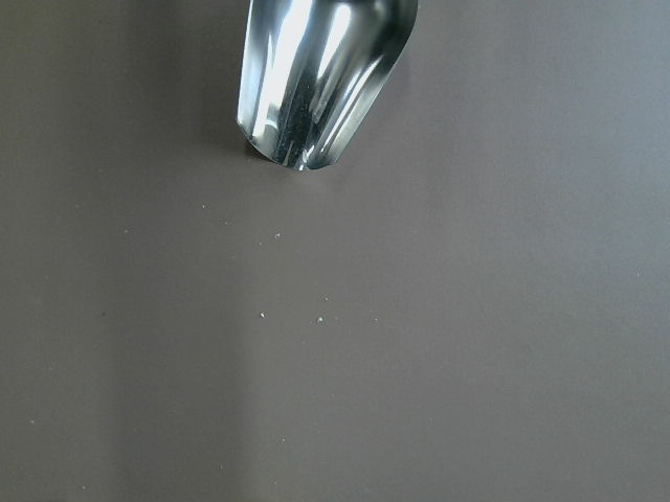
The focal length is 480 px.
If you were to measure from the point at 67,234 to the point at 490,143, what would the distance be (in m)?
0.289

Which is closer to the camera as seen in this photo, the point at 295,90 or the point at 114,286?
the point at 295,90

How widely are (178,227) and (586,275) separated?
280 mm

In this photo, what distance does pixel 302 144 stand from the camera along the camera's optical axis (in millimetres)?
309

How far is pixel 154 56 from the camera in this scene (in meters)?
0.318

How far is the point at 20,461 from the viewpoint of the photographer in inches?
12.91

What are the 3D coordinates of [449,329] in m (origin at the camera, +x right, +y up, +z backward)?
(0.078, -0.055, -0.332)

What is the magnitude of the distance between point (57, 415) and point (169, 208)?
16.0 cm

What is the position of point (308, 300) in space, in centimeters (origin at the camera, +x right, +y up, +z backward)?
(-1.9, -3.5, -32.8)

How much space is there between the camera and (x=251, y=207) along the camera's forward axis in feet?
1.063

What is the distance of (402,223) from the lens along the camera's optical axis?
0.328m

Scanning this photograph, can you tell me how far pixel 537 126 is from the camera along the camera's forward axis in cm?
32.7

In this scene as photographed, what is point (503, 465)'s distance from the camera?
1.108 feet

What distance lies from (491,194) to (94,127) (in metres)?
0.268

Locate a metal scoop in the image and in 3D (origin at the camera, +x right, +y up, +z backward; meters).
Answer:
[320, 78], at (-0.010, 0.105, -0.299)

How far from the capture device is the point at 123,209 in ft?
1.056
